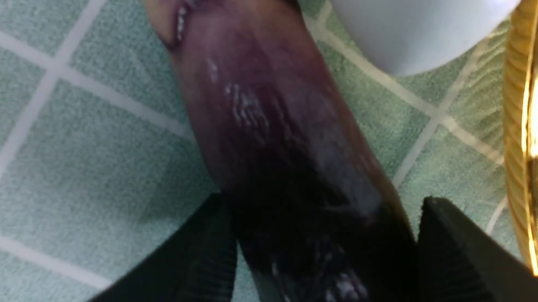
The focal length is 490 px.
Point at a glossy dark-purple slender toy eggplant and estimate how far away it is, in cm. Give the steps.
Pixel: (323, 231)
Edges: (196, 139), (334, 82)
Apparent span = √((334 - 196)² + (139 - 82)²) = 149 px
Actual span ≈ 3.1 cm
Distance = focal length × actual span / apparent span = 490 × 3.1 / 149 = 10.2 cm
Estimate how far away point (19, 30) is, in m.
0.100
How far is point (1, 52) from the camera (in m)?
0.099
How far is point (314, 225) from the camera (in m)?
0.098
